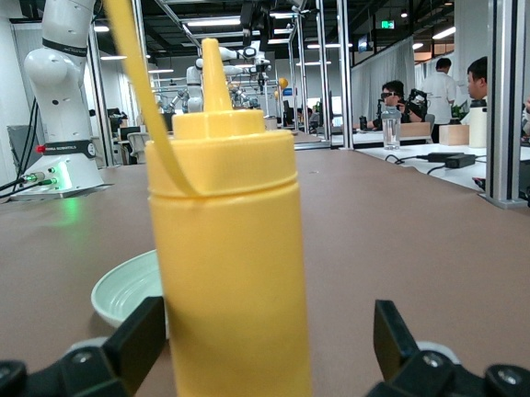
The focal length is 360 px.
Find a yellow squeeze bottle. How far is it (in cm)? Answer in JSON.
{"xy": [232, 267], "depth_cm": 12.8}
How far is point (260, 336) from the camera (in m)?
0.135
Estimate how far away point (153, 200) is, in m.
0.135
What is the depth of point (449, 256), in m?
0.409
